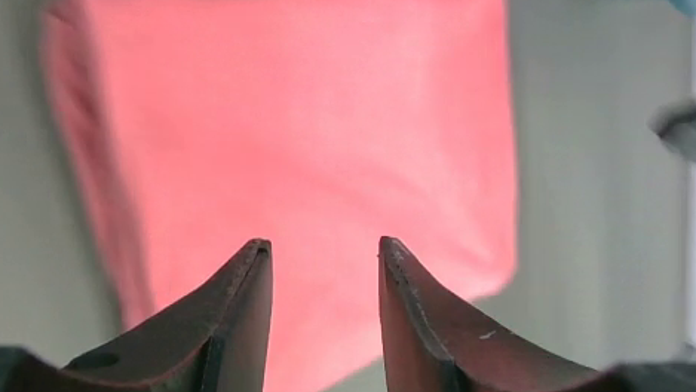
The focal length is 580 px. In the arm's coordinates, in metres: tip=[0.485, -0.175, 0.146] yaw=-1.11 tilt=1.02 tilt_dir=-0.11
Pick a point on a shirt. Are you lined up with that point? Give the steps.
Shirt: at (299, 104)
Where the gripper would land if lowered vertically: (144, 209)
Offset right in the picture ≈ 0.079 m
Offset up in the picture ≈ 0.043 m
Picture right, in the arm's axes = (cos(yaw), sin(yaw)) = (cos(-1.11), sin(-1.11)) = (0.445, -0.896)
Picture up, in the arm's axes = (-sin(yaw), cos(yaw)) = (0.896, 0.445)
Move = offset right × picture right + offset up × picture up = 0.079 × (0.445, -0.896) + 0.043 × (0.896, 0.445) = (0.074, -0.052) m
Goal = tip + move = (0.485, -0.175) + (0.074, -0.052) = (0.559, -0.227) m
Distance to move = √(0.074² + (-0.052)²) = 0.090 m
Lined up (within 0.02 m)? 0.090 ≥ 0.02, so no
